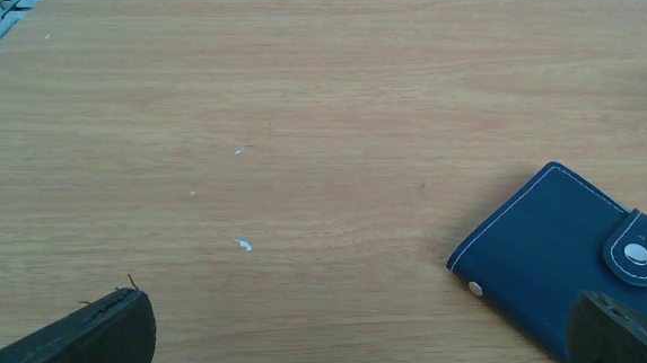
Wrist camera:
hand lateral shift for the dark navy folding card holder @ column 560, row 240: 3 in right
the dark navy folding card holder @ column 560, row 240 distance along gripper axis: 3 in
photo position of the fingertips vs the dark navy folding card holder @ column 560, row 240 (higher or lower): lower
